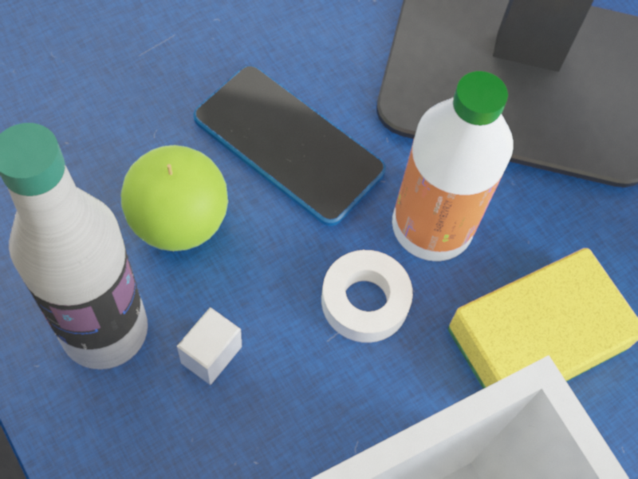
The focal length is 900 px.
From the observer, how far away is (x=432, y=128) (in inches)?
21.74

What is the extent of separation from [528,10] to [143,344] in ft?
1.24

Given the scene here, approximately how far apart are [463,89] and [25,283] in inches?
10.73

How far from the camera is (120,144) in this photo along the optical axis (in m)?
0.69

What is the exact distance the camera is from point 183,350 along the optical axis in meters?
0.58

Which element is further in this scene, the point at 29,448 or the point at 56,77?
the point at 56,77

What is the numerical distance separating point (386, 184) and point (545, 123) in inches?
5.41

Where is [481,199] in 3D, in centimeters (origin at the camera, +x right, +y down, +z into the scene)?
(10.6, -2.6, 58.3)

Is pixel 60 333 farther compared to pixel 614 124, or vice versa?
pixel 614 124

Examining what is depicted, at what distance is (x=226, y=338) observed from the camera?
583 mm

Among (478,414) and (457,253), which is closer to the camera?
(478,414)

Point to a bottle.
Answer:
[454, 168]

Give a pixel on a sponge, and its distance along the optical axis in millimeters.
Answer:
[546, 322], 602 millimeters

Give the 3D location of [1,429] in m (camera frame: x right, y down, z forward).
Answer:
(-0.520, 0.311, 1.464)

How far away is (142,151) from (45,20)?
0.15 meters

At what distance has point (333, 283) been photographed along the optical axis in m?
0.62

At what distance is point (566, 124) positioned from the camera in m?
0.71

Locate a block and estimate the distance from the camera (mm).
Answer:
(210, 346), 580 mm

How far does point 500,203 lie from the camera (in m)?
0.68

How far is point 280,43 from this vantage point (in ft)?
2.42

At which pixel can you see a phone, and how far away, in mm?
[290, 144], 685 mm
